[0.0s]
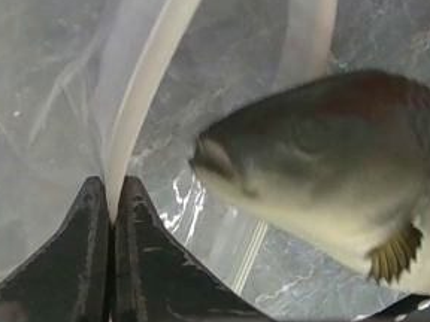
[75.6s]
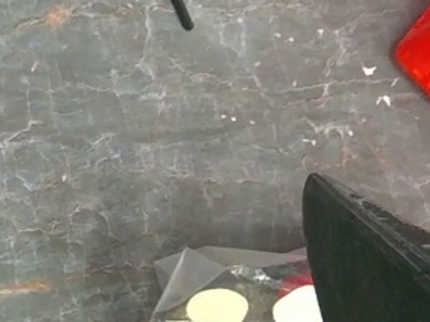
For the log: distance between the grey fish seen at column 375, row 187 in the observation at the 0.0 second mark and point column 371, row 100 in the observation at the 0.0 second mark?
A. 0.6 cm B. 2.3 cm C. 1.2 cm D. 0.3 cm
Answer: B
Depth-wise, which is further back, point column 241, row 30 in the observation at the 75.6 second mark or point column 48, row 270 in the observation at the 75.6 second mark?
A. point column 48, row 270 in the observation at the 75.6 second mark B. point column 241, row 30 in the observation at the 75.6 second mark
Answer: B
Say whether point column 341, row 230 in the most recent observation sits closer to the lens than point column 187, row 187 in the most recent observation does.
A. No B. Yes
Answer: B
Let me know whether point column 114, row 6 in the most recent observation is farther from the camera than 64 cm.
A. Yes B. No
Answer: B
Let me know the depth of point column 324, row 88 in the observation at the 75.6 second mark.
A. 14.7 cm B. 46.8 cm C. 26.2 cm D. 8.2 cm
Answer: B
